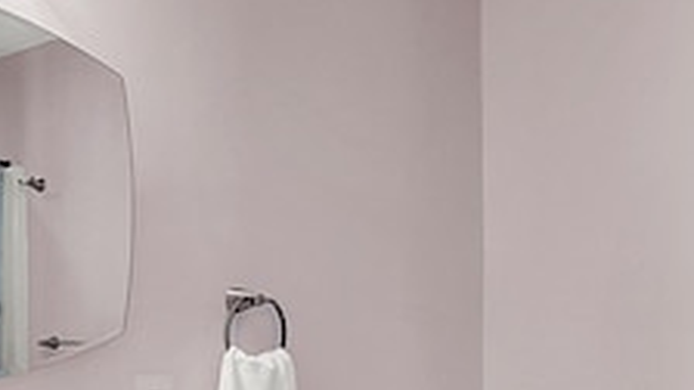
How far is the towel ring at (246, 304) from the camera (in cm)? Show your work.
Edge pixels: (222, 325), (288, 325)
Physical size ≈ 13.3 cm
Apparent size = 288 − 222 = 66 px
Focal length ≈ 1030 px
Distance = focal length × physical size / apparent size = 1030 × 13.3 / 66 = 207.6 cm
